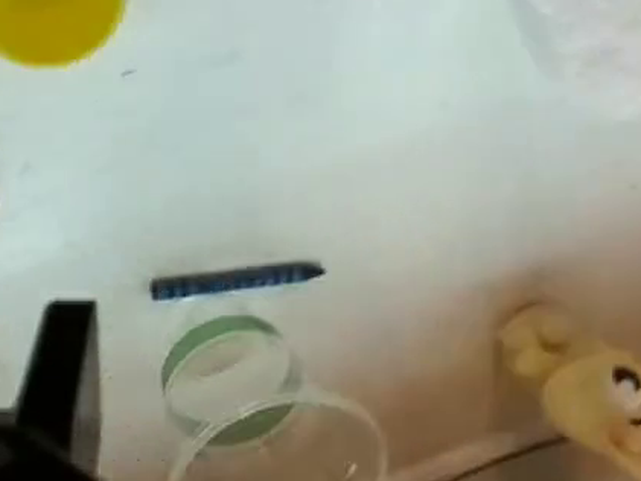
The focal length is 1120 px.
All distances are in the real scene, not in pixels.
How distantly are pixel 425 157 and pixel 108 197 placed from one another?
0.496ft

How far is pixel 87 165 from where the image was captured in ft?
1.546

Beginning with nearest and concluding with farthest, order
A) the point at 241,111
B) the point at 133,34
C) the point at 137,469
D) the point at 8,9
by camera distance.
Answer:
1. the point at 8,9
2. the point at 133,34
3. the point at 241,111
4. the point at 137,469

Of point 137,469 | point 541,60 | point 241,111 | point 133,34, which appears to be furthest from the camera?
point 137,469

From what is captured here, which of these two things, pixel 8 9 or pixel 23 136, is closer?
pixel 8 9

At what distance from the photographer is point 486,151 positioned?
54.4cm

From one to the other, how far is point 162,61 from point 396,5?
104 mm

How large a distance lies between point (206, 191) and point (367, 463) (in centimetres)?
16.6

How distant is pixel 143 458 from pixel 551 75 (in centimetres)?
27.7

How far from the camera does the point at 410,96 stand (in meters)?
0.510

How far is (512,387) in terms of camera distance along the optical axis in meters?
0.641

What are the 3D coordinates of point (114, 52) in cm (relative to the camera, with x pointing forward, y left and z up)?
(44.7, 8.4, 7.7)

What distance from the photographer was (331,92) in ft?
1.623

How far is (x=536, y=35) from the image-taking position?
1.692 feet

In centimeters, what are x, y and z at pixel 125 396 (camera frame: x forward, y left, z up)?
(54.8, 9.7, -7.7)

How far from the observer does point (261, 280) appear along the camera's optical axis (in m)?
0.533

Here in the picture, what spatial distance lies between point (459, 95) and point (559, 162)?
7.4 centimetres

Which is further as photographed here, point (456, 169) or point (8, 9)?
point (456, 169)

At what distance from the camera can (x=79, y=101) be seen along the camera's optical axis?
45.3 cm

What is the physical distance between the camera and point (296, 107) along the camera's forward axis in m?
0.492

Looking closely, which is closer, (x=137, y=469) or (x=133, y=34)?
(x=133, y=34)

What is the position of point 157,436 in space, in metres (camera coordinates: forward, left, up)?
(0.568, 0.084, -0.100)

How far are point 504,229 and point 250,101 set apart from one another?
0.162 m
